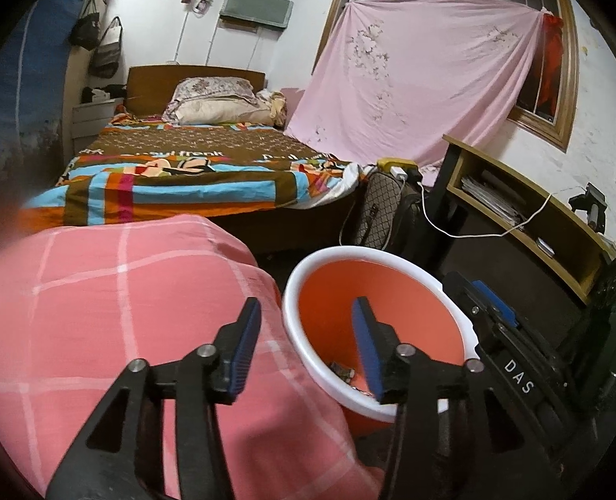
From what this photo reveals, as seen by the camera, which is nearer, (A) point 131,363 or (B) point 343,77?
(A) point 131,363

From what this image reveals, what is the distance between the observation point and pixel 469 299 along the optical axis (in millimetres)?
127

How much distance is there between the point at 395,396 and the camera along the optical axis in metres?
0.07

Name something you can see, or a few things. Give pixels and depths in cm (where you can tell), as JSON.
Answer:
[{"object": "striped blanket", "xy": [182, 179], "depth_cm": 53.8}, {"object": "pink checked cloth", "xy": [112, 308], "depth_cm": 13.4}, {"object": "wooden shelf", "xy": [563, 225]}]

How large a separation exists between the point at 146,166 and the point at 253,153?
22.40 inches

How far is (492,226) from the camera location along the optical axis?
50.0cm

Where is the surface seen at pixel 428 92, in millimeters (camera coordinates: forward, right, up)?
(861, 574, 743)

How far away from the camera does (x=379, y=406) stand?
0.17 meters

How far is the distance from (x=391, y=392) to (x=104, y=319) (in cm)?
18.5

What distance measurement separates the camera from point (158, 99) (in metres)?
1.59

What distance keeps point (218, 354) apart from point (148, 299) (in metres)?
0.12

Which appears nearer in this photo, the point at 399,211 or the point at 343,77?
the point at 399,211

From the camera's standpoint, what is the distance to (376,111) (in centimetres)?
113.4

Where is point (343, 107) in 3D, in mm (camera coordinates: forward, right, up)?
(1300, 221, 883)

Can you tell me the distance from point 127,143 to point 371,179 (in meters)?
1.19

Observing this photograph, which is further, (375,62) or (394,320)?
(375,62)

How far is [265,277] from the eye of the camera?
0.854 ft

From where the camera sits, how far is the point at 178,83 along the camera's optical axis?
1608 mm
